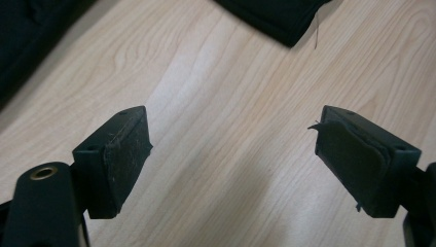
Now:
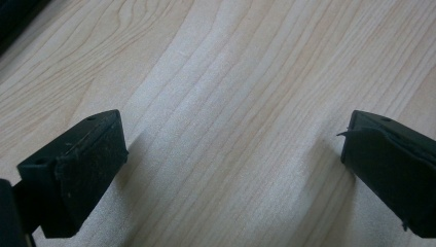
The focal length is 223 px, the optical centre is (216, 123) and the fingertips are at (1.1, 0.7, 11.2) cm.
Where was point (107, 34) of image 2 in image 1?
[104, 77]
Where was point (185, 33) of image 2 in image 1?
[169, 78]
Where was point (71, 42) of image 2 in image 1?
[75, 83]
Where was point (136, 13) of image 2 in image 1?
[128, 59]
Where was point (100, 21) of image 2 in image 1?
[98, 64]
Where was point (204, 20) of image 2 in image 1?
[184, 67]
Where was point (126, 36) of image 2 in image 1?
[121, 79]
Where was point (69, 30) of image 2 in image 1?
[73, 72]
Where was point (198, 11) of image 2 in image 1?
[180, 59]
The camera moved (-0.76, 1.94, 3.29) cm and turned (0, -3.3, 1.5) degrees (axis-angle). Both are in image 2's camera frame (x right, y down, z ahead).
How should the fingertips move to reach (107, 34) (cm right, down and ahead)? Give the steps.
In image 1: (104, 77)
Lens distortion: small
With the camera's turn undone = (104, 77) rotated by (0, 3.3, -1.5) degrees = (119, 81)
Shift in y = 81 − 34 = 47 px
Pixels from centre = 81 − 123 = -42 px
Depth = (focal length × move down − pixels from centre × move ahead) / shift = (223 × 1.94 − (-42) × 3.29) / 47 = (432.62 − (-138.18)) / 47 = 570.8 / 47 = 12.1 cm
Right of the camera = (x − centre x) × depth / focal length = (107 − 216) × 12.1 / 223 = -5.9 cm
Down from the camera = (y − centre y) × depth / focal length = (34 − 123) × 12.1 / 223 = -4.8 cm
Offset = (right, down, depth) − fingertips = (-5.9, -4.8, 12.1) − (1.1, 0.7, 11.2) = (-7.0, -5.5, 0.9) cm
Between the fingers? no
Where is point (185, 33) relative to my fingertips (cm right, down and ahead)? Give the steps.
In image 1: (169, 78)
Lens distortion: small
With the camera's turn undone = (169, 78) rotated by (0, 3.3, -1.5) degrees = (181, 80)
Shift in y = 80 − 33 = 47 px
Pixels from centre = 80 − 123 = -43 px
Depth = (focal length × move down − pixels from centre × move ahead) / shift = (223 × 1.94 − (-43) × 3.29) / 47 = (432.62 − (-141.47)) / 47 = 574.09 / 47 = 12.2 cm
Right of the camera = (x − centre x) × depth / focal length = (185 − 216) × 12.2 / 223 = -1.7 cm
Down from the camera = (y − centre y) × depth / focal length = (33 − 123) × 12.2 / 223 = -4.9 cm
Offset = (right, down, depth) − fingertips = (-1.7, -4.9, 12.2) − (1.1, 0.7, 11.2) = (-2.8, -5.6, 1.0) cm
Between the fingers? no
